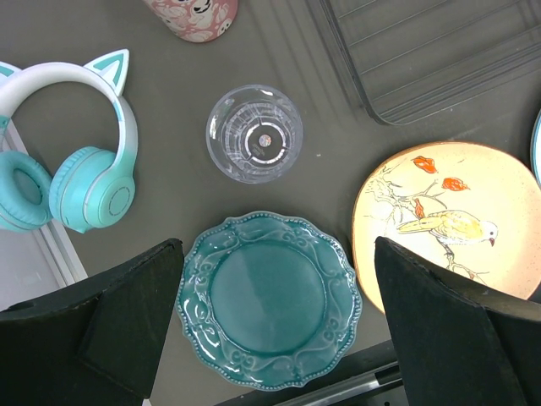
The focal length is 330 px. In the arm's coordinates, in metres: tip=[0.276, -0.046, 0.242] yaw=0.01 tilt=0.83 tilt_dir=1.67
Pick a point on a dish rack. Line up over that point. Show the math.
Dish rack: pixel (412, 58)
Where the gripper would land: (297, 212)
Gap right in the picture ≈ 0.121 m
Gap up in the picture ≈ 0.165 m
Picture right, in the arm's axes = (cos(yaw), sin(yaw)) = (cos(0.01), sin(0.01)) = (1.000, 0.010)
Picture up, in the arm's axes = (-sin(yaw), cos(yaw)) = (-0.010, 1.000)
Move = gap right · picture right + gap up · picture up = 0.121 · (1.000, 0.010) + 0.165 · (-0.010, 1.000) = (0.119, 0.166) m
Goal = tip + move = (0.276, -0.046) + (0.119, 0.166) = (0.395, 0.120) m
Distance to move = √(0.119² + 0.166²) = 0.204 m
Lined up already (within 0.02 m)? 0.204 ≥ 0.02, so no
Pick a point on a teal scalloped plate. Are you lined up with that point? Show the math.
Teal scalloped plate: pixel (269, 304)
Where the gripper would land: (297, 212)
Gap right in the picture ≈ -0.033 m
Gap up in the picture ≈ -0.105 m
Picture right, in the arm's axes = (cos(yaw), sin(yaw)) = (cos(0.01), sin(0.01)) = (1.000, 0.010)
Picture up, in the arm's axes = (-sin(yaw), cos(yaw)) = (-0.010, 1.000)
Move = gap right · picture right + gap up · picture up = -0.033 · (1.000, 0.010) + (-0.105) · (-0.010, 1.000) = (-0.032, -0.105) m
Goal = tip + move = (0.276, -0.046) + (-0.032, -0.105) = (0.244, -0.151) m
Distance to move = √((-0.032)² + (-0.105)²) = 0.110 m
Lined up (within 0.02 m)? 0.110 ≥ 0.02, so no
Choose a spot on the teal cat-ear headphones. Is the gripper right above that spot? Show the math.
Teal cat-ear headphones: pixel (89, 194)
Where the gripper would land: (297, 212)
Gap right in the picture ≈ -0.199 m
Gap up in the picture ≈ 0.022 m
Picture right, in the arm's axes = (cos(yaw), sin(yaw)) = (cos(0.01), sin(0.01)) = (1.000, 0.010)
Picture up, in the arm's axes = (-sin(yaw), cos(yaw)) = (-0.010, 1.000)
Move = gap right · picture right + gap up · picture up = -0.199 · (1.000, 0.010) + 0.022 · (-0.010, 1.000) = (-0.199, 0.020) m
Goal = tip + move = (0.276, -0.046) + (-0.199, 0.020) = (0.077, -0.026) m
Distance to move = √((-0.199)² + 0.020²) = 0.200 m
Lined up (within 0.02 m)? 0.200 ≥ 0.02, so no
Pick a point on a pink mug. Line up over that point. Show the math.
Pink mug: pixel (196, 20)
Where the gripper would land: (297, 212)
Gap right in the picture ≈ -0.093 m
Gap up in the picture ≈ 0.186 m
Picture right, in the arm's axes = (cos(yaw), sin(yaw)) = (cos(0.01), sin(0.01)) = (1.000, 0.010)
Picture up, in the arm's axes = (-sin(yaw), cos(yaw)) = (-0.010, 1.000)
Move = gap right · picture right + gap up · picture up = -0.093 · (1.000, 0.010) + 0.186 · (-0.010, 1.000) = (-0.095, 0.185) m
Goal = tip + move = (0.276, -0.046) + (-0.095, 0.185) = (0.181, 0.139) m
Distance to move = √((-0.095)² + 0.185²) = 0.208 m
Lined up already (within 0.02 m)? 0.208 ≥ 0.02, so no
